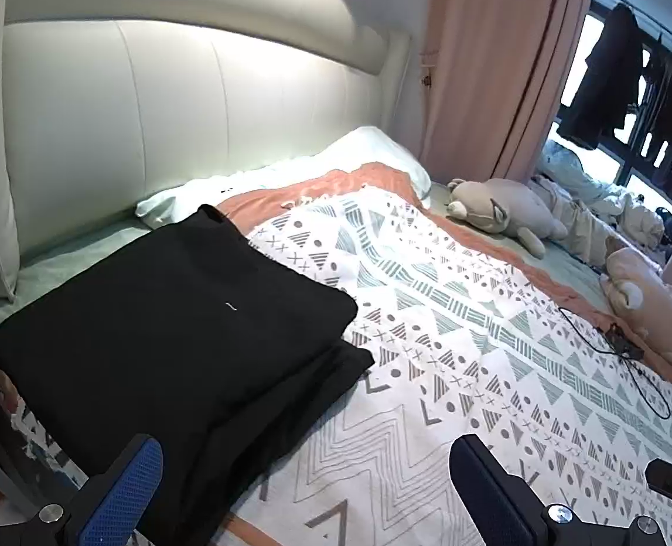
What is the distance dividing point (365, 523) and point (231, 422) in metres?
0.14

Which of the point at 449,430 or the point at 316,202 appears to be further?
the point at 316,202

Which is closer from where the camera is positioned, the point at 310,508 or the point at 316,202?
the point at 310,508

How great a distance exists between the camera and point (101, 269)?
30.1cm

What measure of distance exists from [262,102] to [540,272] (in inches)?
35.91

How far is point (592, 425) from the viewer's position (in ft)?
1.51

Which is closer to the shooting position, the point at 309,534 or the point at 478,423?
the point at 309,534

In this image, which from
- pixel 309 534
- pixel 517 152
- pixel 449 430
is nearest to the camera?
pixel 309 534

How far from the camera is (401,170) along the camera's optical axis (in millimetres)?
1218

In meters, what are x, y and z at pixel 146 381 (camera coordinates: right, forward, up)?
(-0.129, 0.212, -0.071)

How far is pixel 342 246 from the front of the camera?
0.61 meters

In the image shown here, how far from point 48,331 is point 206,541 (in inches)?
8.11

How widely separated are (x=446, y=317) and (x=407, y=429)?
27.9 cm

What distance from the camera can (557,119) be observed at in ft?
5.55

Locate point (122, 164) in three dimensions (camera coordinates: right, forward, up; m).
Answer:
(-0.338, 0.494, 0.192)

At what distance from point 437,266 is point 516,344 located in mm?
243

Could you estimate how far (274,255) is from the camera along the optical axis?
1.680ft

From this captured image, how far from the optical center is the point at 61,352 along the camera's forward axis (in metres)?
0.21

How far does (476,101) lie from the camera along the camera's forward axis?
1433mm

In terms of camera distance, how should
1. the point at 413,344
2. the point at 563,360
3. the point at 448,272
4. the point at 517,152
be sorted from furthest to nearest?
1. the point at 517,152
2. the point at 448,272
3. the point at 563,360
4. the point at 413,344

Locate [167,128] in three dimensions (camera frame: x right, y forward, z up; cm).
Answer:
(-28.7, 55.3, 26.9)

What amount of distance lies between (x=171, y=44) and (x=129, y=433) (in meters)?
0.63

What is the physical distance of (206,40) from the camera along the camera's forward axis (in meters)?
0.57
